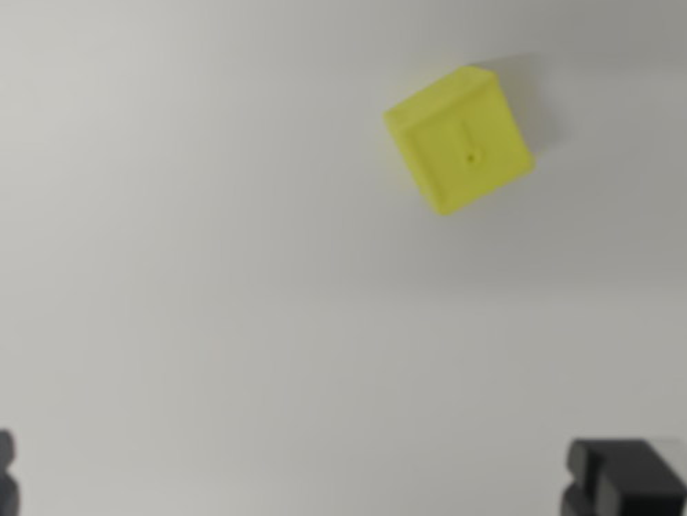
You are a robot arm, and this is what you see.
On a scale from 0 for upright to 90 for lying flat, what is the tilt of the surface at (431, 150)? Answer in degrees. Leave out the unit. 87
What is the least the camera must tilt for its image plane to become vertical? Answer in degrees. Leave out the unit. 72
